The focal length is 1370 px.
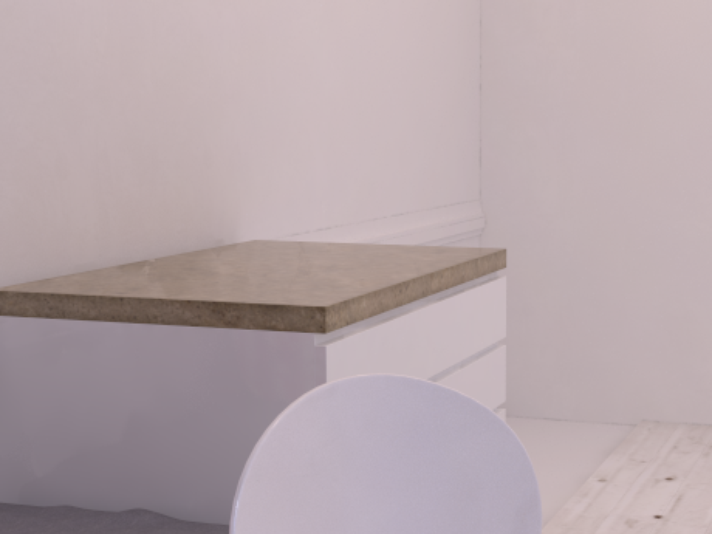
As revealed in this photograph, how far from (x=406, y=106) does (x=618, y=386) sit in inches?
56.2

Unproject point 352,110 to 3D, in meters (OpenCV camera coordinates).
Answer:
(-0.01, -0.46, 4.12)

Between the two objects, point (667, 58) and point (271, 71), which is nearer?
point (271, 71)

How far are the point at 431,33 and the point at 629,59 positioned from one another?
0.80m

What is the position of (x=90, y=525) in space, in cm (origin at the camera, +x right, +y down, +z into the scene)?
(-43, 43, 231)

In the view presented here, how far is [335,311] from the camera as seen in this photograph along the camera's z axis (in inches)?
90.8

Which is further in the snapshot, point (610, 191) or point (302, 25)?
point (610, 191)

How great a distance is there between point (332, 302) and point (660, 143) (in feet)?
9.72

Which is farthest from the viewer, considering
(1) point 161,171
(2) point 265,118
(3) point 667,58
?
(3) point 667,58

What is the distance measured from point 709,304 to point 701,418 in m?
0.44

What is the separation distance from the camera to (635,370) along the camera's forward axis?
5119 millimetres

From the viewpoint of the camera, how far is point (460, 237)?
199 inches

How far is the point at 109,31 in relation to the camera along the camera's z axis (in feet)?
9.63

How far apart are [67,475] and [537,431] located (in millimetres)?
2859

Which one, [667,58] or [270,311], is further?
[667,58]

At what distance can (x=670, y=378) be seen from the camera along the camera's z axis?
5.07 meters

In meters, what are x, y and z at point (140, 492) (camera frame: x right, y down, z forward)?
(-0.38, 0.40, 2.45)

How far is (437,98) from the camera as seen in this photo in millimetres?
4804

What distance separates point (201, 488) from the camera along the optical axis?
240cm

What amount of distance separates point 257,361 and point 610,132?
302cm

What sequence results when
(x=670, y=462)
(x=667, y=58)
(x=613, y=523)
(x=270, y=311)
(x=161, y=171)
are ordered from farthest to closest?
1. (x=667, y=58)
2. (x=670, y=462)
3. (x=613, y=523)
4. (x=161, y=171)
5. (x=270, y=311)

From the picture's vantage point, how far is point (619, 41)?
5.02m

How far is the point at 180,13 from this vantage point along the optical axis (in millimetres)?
3197
